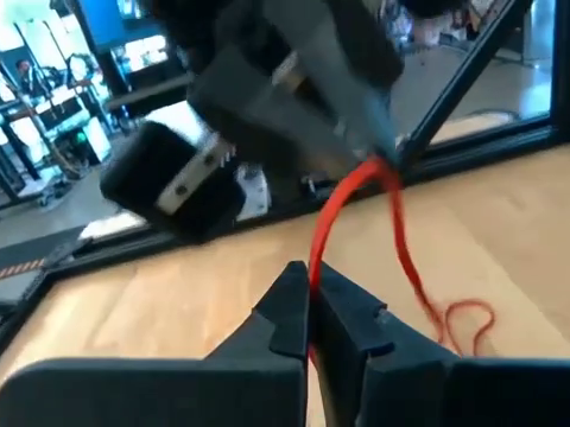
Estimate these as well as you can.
What's the distance from my viewpoint to point <536, 185>?
[a] 17 cm
[b] 44 cm
[c] 69 cm
[d] 27 cm
Answer: [b]
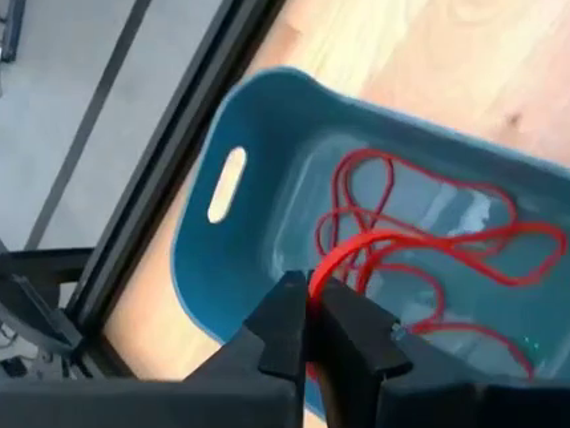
What's the distance from my viewpoint to point <498, 28>?
[a] 27 cm
[b] 42 cm
[c] 18 cm
Answer: [c]
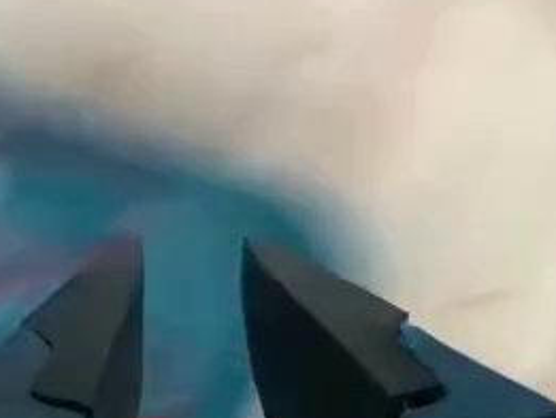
What's the distance from my viewpoint to point <131, 380>?
[a] 5 cm
[b] 8 cm
[c] 13 cm
Answer: [b]
